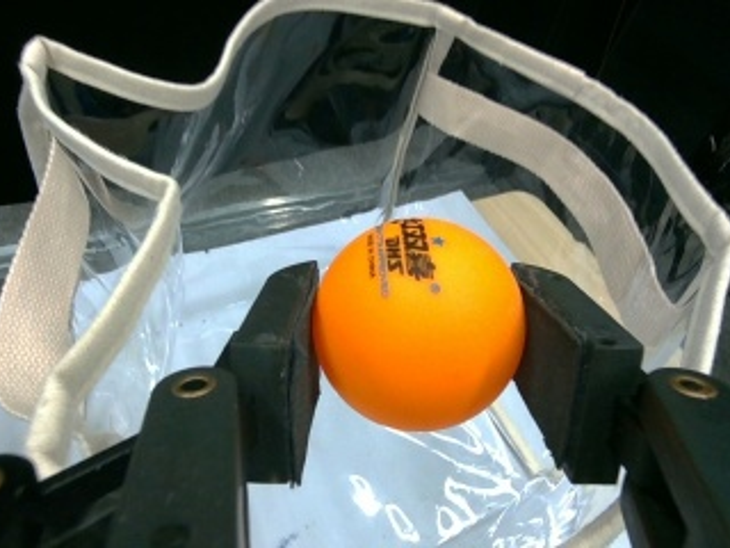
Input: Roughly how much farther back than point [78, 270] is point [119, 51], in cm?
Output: 74.6 centimeters.
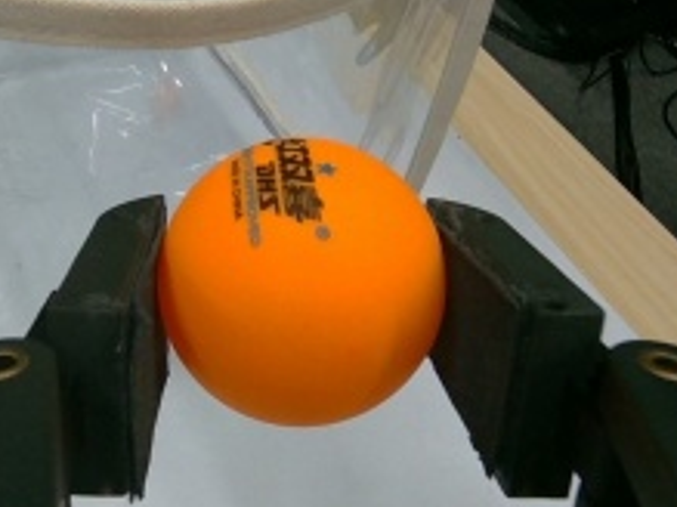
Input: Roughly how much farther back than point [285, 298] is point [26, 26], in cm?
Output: 3.8 centimeters.
